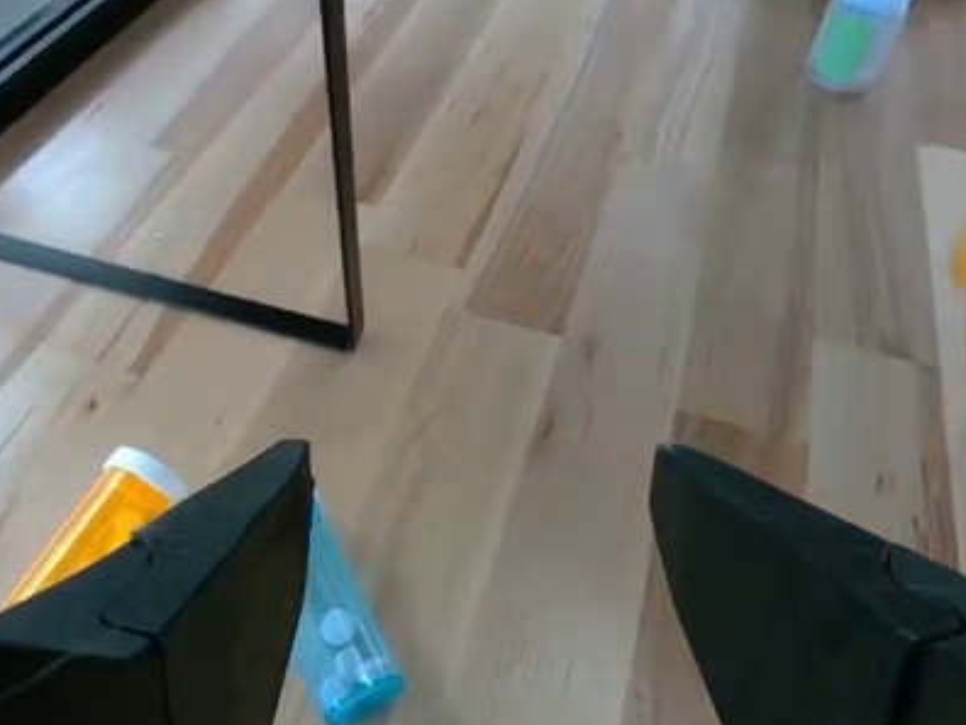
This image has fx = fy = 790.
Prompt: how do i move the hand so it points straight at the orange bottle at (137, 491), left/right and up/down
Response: Left by 9.3 cm and down by 6.1 cm

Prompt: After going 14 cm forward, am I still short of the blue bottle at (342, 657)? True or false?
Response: False

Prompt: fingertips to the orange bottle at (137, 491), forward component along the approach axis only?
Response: ~10.0 cm

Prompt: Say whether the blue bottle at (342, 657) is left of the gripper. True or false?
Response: True

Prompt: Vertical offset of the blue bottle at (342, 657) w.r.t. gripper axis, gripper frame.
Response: Down by 8.8 cm

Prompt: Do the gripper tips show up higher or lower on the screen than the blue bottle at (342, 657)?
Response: Higher

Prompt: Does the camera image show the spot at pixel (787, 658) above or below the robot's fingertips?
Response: Below

